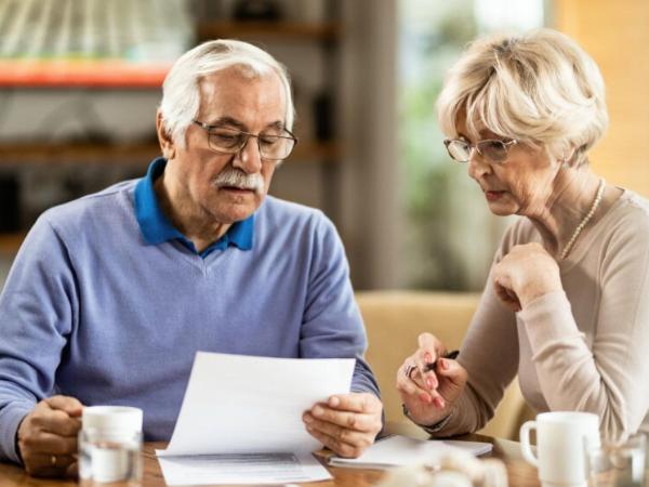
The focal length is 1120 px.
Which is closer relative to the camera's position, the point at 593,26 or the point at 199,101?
the point at 199,101

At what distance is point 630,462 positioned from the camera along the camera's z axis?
1216mm

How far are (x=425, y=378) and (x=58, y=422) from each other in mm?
558

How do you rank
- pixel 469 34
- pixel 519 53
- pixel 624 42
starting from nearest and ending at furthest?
pixel 519 53 < pixel 624 42 < pixel 469 34

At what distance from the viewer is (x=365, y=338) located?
6.16 ft

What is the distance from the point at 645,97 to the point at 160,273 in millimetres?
1831

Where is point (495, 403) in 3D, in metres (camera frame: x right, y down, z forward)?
(0.28, 0.26, 1.80)

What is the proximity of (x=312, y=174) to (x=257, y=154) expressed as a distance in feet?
13.2

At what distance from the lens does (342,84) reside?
562cm

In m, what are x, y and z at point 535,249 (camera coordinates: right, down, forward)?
(0.30, 0.01, 1.58)

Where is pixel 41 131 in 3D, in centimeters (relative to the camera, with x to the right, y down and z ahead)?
(-139, -55, 553)

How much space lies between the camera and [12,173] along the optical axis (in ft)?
18.2

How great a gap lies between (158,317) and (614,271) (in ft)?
2.31

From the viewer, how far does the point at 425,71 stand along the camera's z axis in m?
5.01

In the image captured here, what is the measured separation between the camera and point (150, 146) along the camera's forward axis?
210 inches

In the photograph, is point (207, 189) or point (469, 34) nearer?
point (207, 189)

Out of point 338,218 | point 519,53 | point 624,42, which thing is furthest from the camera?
point 338,218

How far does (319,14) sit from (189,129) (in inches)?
161

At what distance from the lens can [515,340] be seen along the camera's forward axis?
1799mm

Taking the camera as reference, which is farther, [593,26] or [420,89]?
[420,89]

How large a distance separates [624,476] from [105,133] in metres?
4.53

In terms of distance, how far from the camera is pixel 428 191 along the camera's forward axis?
198 inches

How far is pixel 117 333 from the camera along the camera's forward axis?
5.70 feet
